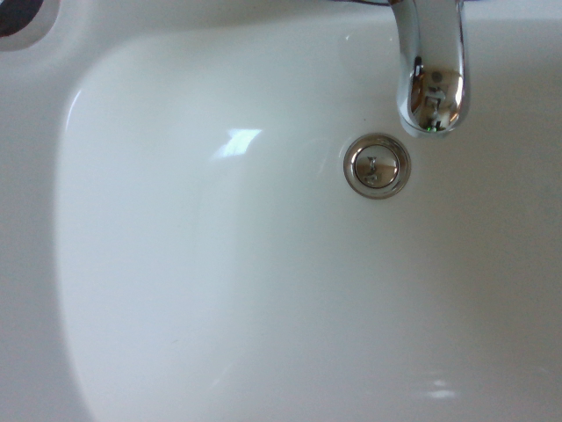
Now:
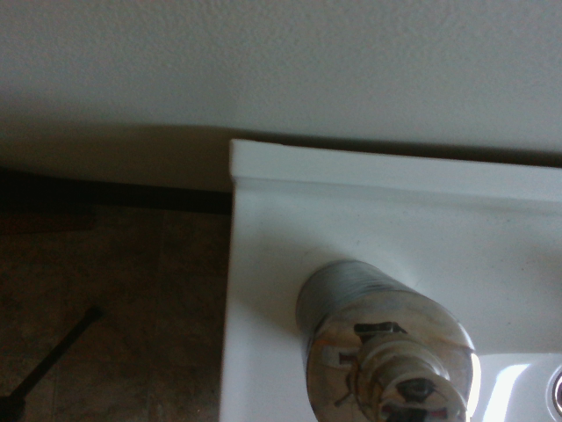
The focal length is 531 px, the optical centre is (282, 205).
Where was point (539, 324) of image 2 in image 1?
out of view
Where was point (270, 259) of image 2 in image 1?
out of view
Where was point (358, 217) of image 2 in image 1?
out of view
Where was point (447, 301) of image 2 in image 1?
out of view
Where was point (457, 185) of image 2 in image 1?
out of view
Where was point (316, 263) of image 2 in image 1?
out of view
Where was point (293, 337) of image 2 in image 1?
out of view
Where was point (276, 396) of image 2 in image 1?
out of view
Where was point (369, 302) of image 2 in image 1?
out of view
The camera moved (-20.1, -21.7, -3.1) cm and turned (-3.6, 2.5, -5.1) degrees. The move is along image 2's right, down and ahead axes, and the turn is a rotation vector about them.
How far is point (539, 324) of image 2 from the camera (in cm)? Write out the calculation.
Same point in image 1: out of view, so can't triangulate
Depth by eye ≈ 33.4 cm
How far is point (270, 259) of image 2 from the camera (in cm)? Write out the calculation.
Same point in image 1: out of view, so can't triangulate
Depth by eye ≈ 32.2 cm
